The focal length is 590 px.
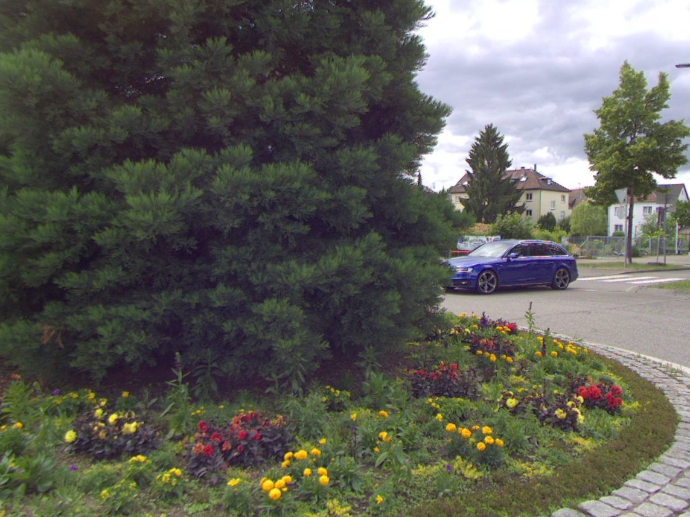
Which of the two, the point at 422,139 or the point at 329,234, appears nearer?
the point at 329,234

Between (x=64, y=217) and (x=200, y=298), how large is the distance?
1.13m

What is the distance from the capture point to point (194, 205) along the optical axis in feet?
14.7

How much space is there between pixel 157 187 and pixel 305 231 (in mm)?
1476

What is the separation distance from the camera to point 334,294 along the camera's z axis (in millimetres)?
4841

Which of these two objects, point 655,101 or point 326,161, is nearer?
point 326,161

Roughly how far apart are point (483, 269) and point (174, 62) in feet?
41.6

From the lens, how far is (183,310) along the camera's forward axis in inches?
179

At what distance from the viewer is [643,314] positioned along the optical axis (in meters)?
11.1

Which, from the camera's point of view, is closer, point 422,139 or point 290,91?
point 290,91

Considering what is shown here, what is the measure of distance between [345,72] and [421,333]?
11.3 ft

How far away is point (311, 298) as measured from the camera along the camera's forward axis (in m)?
5.01

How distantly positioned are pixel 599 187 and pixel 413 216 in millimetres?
26229

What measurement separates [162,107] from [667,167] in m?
30.9

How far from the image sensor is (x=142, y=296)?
14.7 feet

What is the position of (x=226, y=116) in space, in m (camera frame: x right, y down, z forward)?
(-1.00, -1.16, 4.98)

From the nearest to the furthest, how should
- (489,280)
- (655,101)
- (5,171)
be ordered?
(5,171) < (489,280) < (655,101)

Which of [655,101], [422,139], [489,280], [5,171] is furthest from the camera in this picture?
[655,101]

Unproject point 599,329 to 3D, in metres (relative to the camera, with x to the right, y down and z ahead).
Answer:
(4.05, 1.08, 9.57)

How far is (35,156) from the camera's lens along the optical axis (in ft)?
15.1

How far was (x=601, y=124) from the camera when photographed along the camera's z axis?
30.0m

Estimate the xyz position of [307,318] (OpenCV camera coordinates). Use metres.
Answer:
(-0.31, 0.47, 4.87)

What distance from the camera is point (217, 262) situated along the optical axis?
14.9ft
